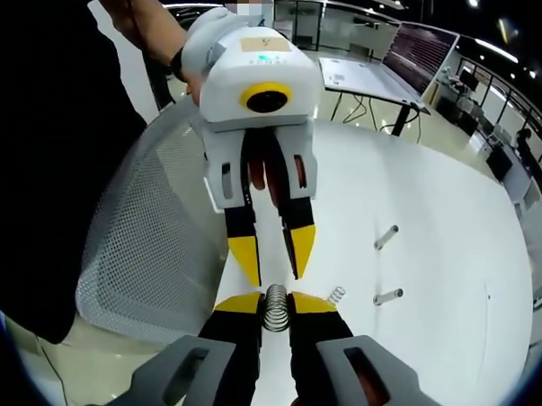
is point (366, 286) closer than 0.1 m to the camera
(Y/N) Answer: N
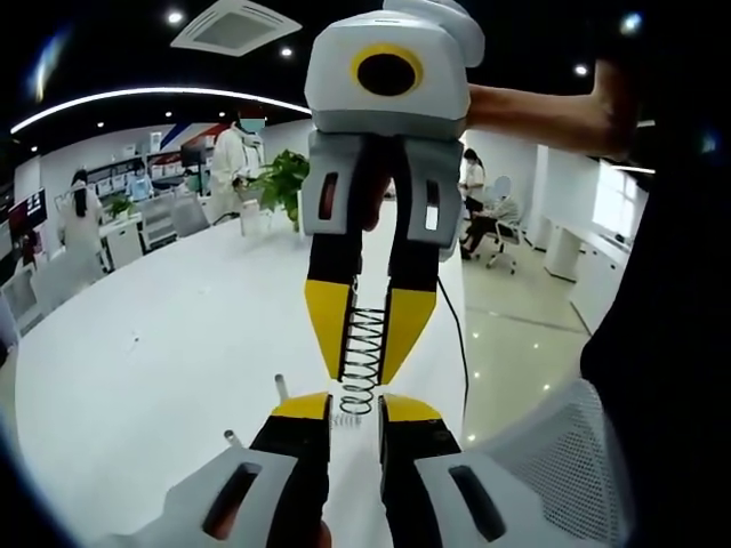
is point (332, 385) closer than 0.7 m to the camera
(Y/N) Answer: Y
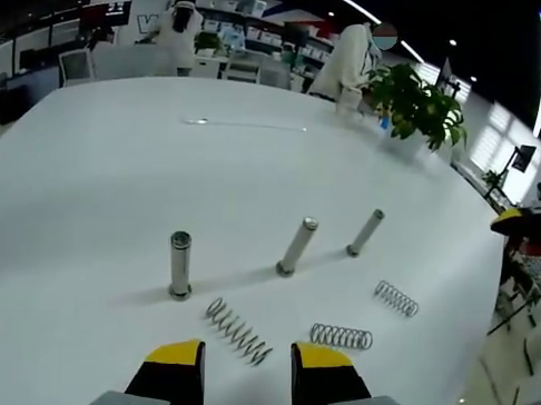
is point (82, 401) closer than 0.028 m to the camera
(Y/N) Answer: N
